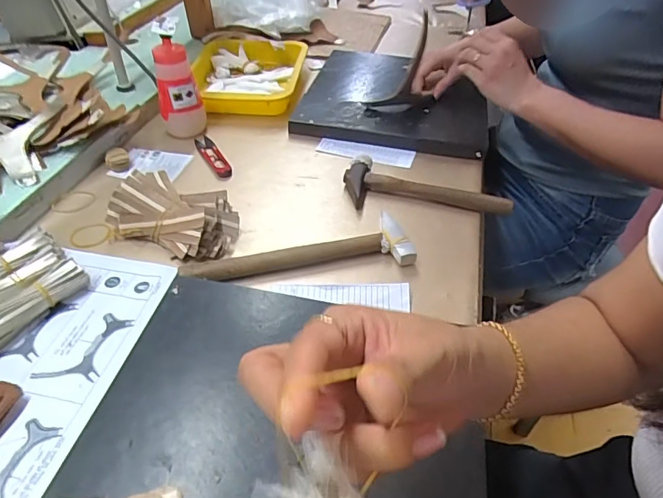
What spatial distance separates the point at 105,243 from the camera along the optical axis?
536 mm

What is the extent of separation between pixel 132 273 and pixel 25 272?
3.89 inches

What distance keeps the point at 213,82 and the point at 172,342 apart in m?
0.562

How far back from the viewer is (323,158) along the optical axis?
26.55 inches

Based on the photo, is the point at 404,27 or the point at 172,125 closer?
the point at 172,125

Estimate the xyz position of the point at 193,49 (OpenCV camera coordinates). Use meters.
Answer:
(-0.274, -0.395, 0.916)

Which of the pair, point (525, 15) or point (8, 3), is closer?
point (8, 3)

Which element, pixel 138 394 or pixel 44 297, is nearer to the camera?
pixel 138 394

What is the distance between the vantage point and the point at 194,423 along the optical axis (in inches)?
14.15

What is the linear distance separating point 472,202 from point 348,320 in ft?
1.382

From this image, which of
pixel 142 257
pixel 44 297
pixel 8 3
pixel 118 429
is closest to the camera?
pixel 118 429

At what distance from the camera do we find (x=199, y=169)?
651 mm

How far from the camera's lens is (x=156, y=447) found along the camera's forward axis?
1.135 ft

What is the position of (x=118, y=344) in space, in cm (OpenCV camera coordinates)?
(-20.0, 9.0, 43.4)

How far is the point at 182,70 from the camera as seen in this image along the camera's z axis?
645 mm

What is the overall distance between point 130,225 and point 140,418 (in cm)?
24.7

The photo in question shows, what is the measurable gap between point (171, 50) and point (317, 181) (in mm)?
269

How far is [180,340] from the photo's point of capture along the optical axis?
0.418 meters

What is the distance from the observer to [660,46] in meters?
0.540

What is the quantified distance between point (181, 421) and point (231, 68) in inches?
27.15

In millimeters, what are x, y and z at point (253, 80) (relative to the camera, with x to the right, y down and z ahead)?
(-138, -299, 821)

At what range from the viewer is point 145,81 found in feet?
2.500

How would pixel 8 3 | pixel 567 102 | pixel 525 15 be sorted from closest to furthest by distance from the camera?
pixel 567 102 → pixel 8 3 → pixel 525 15
